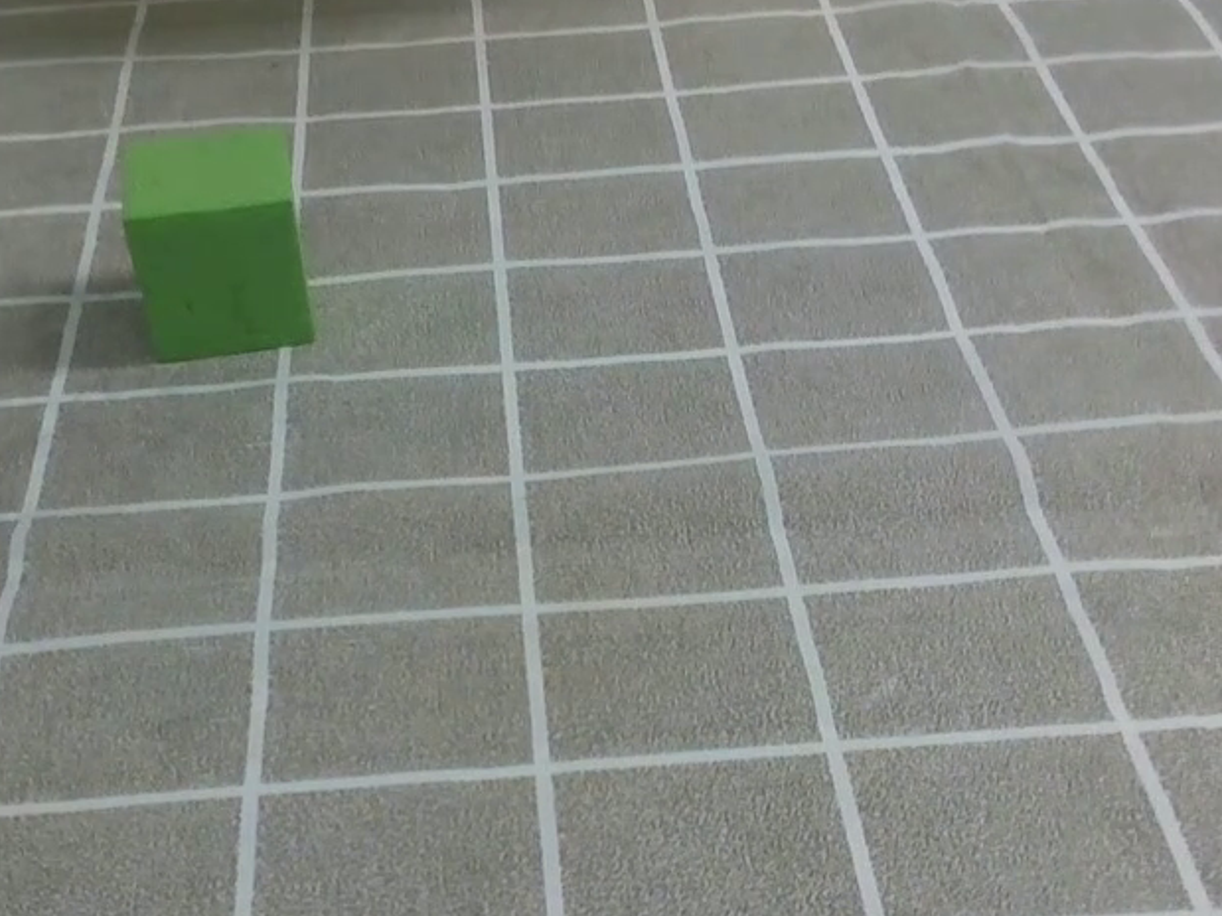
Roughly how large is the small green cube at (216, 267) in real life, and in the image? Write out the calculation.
Physical size ≈ 4.4 cm
Edge pixels: (199, 135), (228, 354)
Size in the image = √((228 − 199)² + (354 − 135)²) = 221 px
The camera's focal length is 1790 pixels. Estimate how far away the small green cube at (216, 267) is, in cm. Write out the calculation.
Distance = focal length × physical size / size in the image = 1790 × 4.4 / 221 = 35.6 cm
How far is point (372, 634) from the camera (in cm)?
31.2
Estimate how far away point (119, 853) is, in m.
0.280
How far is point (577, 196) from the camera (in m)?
0.412
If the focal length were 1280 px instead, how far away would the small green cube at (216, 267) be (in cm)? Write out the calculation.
Distance = focal length × physical size / size in the image = 1280 × 4.4 / 221 = 25.5 cm
